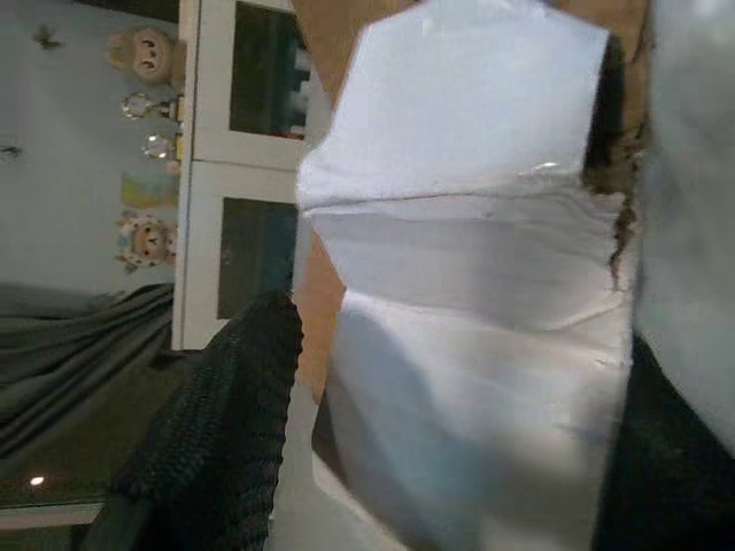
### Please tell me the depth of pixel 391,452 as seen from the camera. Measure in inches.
3.5 inches

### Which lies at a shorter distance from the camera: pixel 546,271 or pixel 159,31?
pixel 546,271

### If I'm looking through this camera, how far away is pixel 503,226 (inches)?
2.8 inches

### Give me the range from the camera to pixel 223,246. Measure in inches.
35.3 inches

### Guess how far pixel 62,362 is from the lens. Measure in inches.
39.9 inches

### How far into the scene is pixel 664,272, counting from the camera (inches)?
2.4 inches

